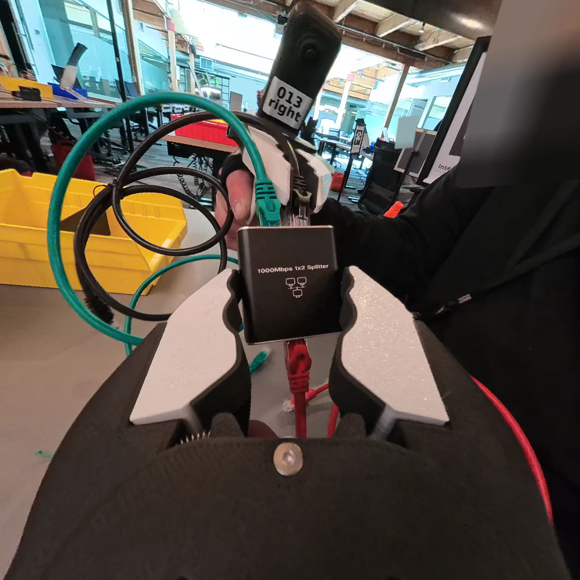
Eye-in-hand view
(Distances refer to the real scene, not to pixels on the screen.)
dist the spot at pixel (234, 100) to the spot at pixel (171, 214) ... 509.1 cm.
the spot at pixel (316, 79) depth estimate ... 21.0 cm.
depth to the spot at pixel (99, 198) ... 15.7 cm.
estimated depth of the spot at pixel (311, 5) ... 17.8 cm.
